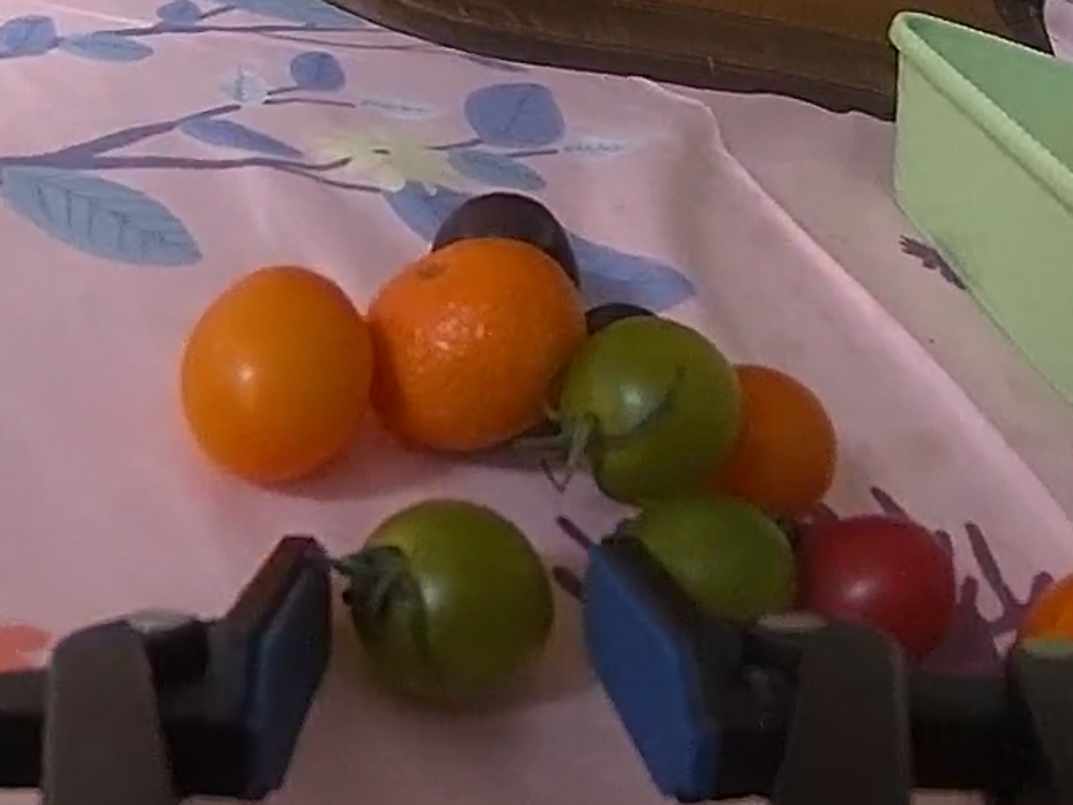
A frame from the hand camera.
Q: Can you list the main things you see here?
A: Small round fruits, gripper jaws, patterned cloth, pale green container
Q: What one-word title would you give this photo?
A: Harvest
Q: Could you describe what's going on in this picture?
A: A gripper with two blue-padded jaws is positioned around a round green fruit on a pink cloth printed with leaves and branches. More small round fruits in various colours are grouped nearby, and part of a pale green container shows at the right.
Q: Would a ruler show the green tomato at column 456, row 595 as wider than 0.047 m? Yes or no?
A: No.
